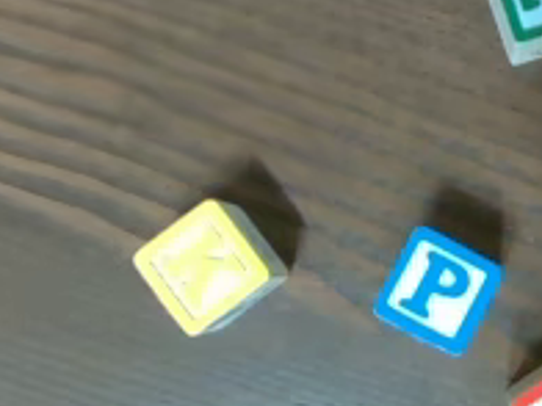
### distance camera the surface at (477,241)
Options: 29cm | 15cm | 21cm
29cm

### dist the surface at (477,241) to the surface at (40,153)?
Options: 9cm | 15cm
15cm

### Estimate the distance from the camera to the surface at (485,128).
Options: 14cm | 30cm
30cm

